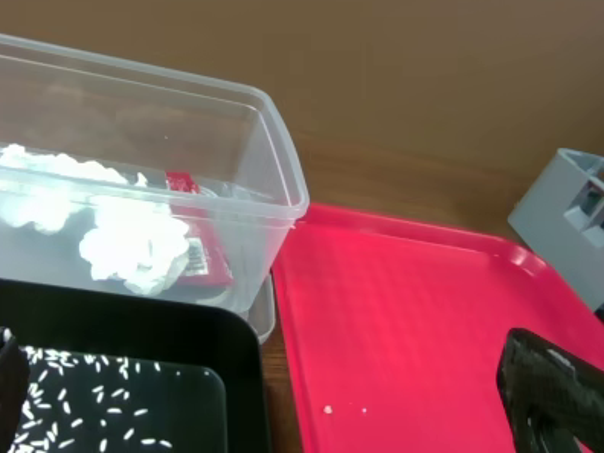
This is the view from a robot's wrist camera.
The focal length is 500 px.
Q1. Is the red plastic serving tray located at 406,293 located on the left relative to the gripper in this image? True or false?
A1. false

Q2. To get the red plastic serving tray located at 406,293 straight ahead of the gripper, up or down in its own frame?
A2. down

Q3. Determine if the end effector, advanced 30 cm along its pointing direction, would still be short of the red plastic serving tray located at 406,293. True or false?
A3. false

